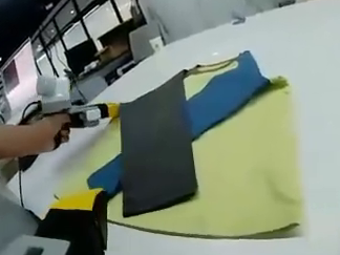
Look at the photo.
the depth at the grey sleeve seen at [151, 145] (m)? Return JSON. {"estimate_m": 0.33}
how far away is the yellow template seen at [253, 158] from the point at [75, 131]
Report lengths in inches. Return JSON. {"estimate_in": 22}
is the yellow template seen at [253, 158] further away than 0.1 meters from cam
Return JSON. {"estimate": true}
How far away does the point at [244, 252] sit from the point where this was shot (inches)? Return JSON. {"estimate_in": 5}
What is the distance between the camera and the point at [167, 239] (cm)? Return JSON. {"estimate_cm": 18}
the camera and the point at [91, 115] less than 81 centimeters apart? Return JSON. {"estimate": true}
